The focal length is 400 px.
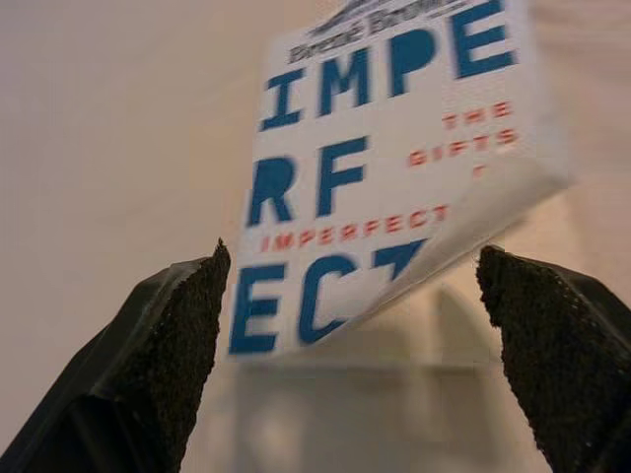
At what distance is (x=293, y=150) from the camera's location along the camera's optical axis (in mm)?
153

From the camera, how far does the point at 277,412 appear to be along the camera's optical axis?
0.404 feet

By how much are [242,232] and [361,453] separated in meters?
0.082

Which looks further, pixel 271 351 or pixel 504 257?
pixel 271 351

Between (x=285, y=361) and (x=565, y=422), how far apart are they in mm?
77

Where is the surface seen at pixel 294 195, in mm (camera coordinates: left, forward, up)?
(8, 144, 12)

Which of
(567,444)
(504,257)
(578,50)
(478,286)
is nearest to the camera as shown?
(567,444)

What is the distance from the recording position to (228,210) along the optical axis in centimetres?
15.6

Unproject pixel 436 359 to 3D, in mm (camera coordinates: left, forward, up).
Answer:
(-34, 114, -37)

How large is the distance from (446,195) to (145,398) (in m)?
0.098

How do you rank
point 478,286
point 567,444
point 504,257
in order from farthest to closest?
point 478,286 > point 504,257 > point 567,444

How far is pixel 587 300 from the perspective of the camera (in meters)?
0.069

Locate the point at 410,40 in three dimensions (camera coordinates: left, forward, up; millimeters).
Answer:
(-36, 153, 73)

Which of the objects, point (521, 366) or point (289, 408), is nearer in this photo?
point (521, 366)

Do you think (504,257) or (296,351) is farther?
(296,351)

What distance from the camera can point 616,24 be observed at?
13.8cm

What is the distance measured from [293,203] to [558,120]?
0.090 metres

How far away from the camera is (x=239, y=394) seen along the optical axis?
12.9cm

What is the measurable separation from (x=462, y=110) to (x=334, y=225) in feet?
0.190

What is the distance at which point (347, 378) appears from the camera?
0.121 meters

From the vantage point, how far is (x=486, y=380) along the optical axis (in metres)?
0.109

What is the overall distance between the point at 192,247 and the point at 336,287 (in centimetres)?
6.4

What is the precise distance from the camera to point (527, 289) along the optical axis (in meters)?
0.082
